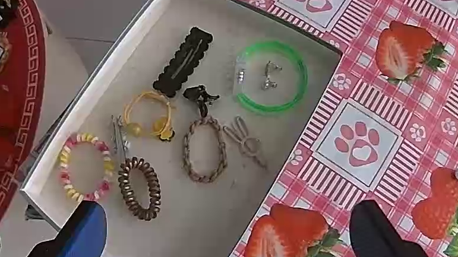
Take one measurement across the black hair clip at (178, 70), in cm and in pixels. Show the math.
Physical size ≈ 7.9 cm
Edges: (162, 93), (205, 32)
Size in the image = sqrt((205 - 162)^2 + (93 - 32)^2) = 75 px
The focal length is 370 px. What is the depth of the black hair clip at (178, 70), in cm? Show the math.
Distance = focal length * physical size / size in the image = 370 * 7.9 / 75 = 39.0 cm
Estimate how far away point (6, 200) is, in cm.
56.4
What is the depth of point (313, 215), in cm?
32.9
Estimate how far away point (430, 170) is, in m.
0.330
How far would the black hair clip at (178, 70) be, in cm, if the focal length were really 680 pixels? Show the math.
Distance = focal length * physical size / size in the image = 680 * 7.9 / 75 = 71.6 cm
